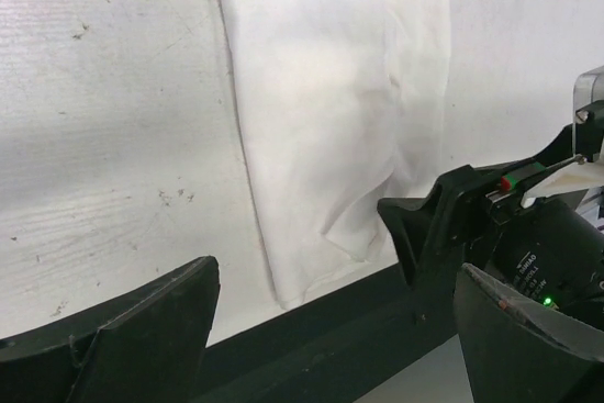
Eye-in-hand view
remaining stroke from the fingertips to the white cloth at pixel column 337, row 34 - 23 cm.
